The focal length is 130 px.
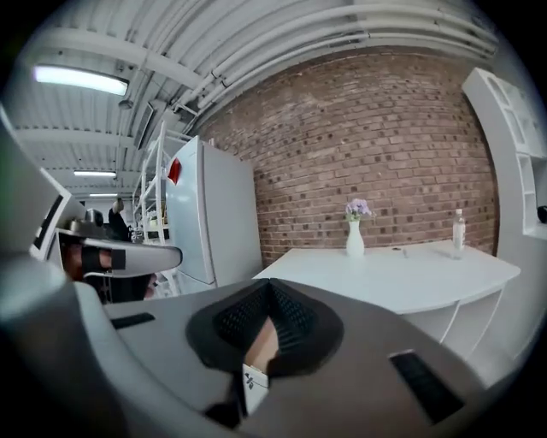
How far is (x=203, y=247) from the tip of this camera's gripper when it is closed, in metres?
0.625

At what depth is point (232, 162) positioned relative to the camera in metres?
0.855

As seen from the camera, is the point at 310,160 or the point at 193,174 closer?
the point at 193,174

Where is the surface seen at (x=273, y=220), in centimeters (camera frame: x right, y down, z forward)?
(1.1, 2.6, 107.5)

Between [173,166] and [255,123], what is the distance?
862 mm

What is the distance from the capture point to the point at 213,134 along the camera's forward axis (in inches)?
56.41

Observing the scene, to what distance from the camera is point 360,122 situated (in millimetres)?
681

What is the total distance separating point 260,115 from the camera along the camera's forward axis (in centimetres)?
107.0

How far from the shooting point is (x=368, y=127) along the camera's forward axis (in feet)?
2.155

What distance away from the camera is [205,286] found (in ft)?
2.056

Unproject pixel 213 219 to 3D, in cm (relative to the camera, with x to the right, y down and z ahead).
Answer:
(-33.1, 1.3, 68.4)

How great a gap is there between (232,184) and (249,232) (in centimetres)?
37.1

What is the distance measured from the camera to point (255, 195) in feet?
3.541

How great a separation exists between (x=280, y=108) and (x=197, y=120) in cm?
143.4

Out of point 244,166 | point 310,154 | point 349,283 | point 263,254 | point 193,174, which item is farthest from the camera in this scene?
point 263,254

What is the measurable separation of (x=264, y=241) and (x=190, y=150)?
34.79 inches

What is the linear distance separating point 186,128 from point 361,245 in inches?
98.83

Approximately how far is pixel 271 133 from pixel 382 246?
123.8 centimetres

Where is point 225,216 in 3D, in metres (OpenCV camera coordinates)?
(-0.290, -0.002, 0.765)

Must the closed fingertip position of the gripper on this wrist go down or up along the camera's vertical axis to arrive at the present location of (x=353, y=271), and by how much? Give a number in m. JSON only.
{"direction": "down", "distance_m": 0.188}

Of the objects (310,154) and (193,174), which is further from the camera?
(310,154)

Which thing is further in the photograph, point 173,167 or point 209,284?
point 173,167

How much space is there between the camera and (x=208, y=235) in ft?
2.128

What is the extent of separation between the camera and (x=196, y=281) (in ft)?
2.214

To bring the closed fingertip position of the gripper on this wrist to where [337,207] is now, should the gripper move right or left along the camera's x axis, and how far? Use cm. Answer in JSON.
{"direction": "right", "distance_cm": 44.7}

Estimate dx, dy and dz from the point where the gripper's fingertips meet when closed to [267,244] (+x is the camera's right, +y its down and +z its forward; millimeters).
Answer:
(-33, 185, 1012)

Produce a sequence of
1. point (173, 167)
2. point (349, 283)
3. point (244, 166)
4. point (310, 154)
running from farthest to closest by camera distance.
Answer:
1. point (244, 166)
2. point (310, 154)
3. point (173, 167)
4. point (349, 283)
